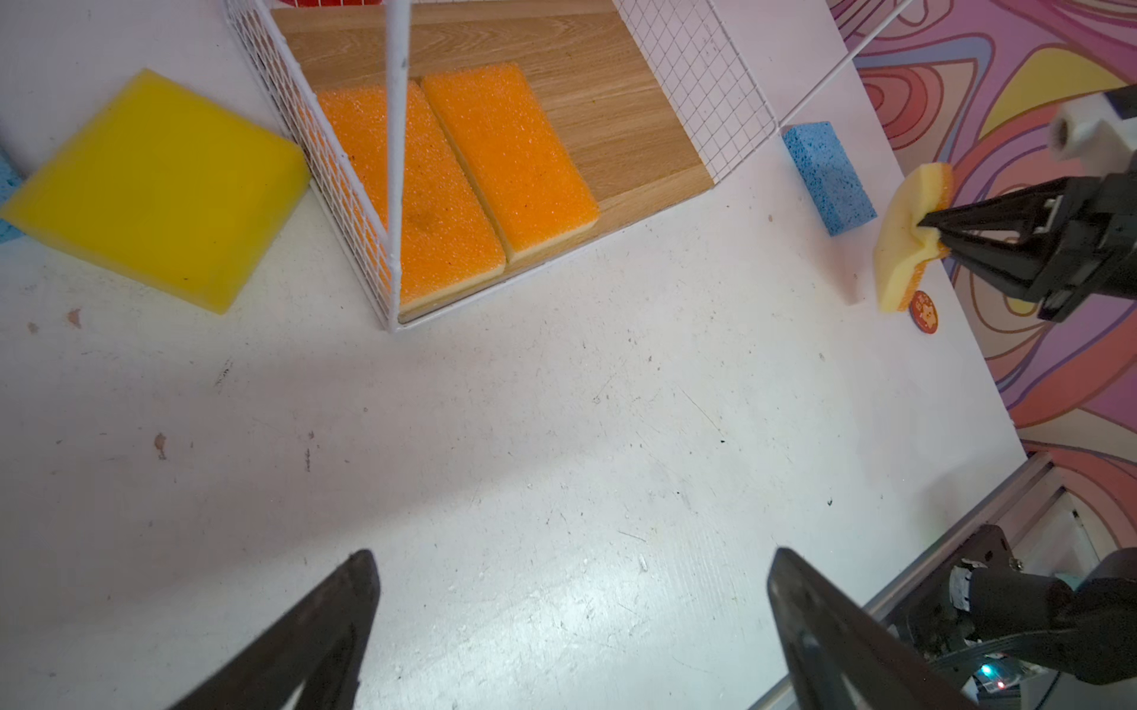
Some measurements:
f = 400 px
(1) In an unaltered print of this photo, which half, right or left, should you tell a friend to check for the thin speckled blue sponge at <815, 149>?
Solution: right
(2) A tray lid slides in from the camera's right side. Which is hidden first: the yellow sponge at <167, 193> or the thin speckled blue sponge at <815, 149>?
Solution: the thin speckled blue sponge
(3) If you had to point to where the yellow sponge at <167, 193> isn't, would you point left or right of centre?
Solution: right
